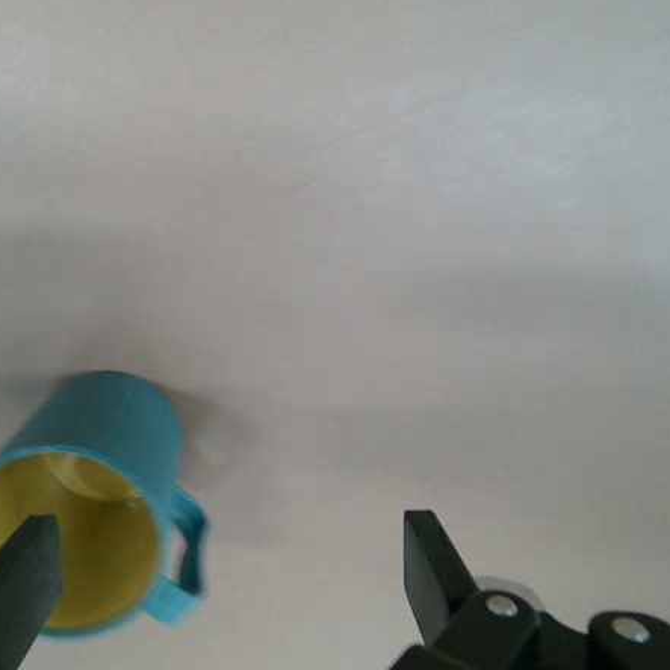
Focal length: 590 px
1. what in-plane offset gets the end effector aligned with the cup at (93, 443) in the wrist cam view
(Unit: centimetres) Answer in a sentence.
The alignment correction needed for the cup at (93, 443) in the end effector's frame is 5.6 centimetres to the left and 0.2 centimetres up.
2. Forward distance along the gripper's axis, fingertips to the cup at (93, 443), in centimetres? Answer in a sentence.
Depth-wise, along the approach, the cup at (93, 443) lies in front of the fingers by 5.8 centimetres.
